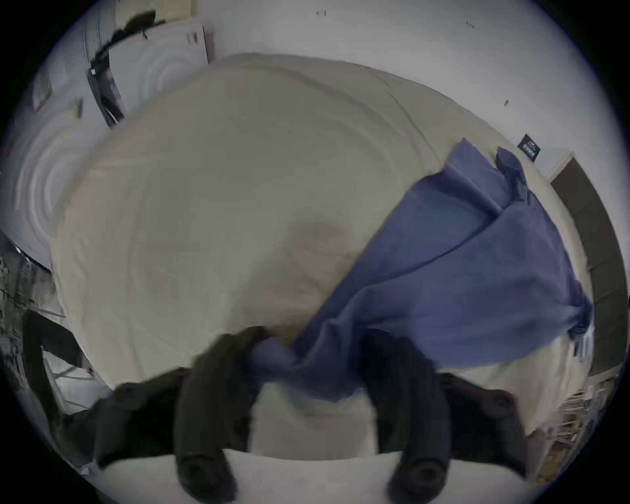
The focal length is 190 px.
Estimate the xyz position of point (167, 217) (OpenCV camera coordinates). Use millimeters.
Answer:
(-136, -33, 135)

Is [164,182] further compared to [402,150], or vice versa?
[402,150]

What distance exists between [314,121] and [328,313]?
21.9 cm

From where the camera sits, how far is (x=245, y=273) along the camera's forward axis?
0.121 metres

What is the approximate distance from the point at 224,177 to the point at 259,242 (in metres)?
0.081

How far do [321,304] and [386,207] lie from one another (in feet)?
0.316

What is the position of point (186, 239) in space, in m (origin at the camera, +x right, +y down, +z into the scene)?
(-0.105, -0.011, 0.128)

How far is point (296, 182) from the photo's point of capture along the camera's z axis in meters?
0.152

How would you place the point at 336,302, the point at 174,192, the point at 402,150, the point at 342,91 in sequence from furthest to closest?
the point at 342,91 > the point at 402,150 > the point at 174,192 > the point at 336,302

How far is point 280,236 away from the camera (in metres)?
0.132

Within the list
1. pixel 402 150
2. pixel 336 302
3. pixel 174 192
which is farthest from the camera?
pixel 402 150

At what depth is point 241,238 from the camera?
13.0 centimetres

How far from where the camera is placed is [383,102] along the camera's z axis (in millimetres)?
258

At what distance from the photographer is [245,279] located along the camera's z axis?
12.0 cm

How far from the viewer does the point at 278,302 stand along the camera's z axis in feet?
0.382

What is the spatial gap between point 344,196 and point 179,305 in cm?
15.6

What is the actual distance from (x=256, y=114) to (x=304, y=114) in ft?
0.223

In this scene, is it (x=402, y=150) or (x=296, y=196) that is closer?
(x=296, y=196)

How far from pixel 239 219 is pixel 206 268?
0.045 meters

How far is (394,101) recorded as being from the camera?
27.4 centimetres

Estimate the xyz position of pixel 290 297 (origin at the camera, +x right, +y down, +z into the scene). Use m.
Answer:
(-0.016, 0.029, 0.118)

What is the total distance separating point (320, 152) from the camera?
17.0 cm

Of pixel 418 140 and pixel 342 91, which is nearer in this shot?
pixel 418 140
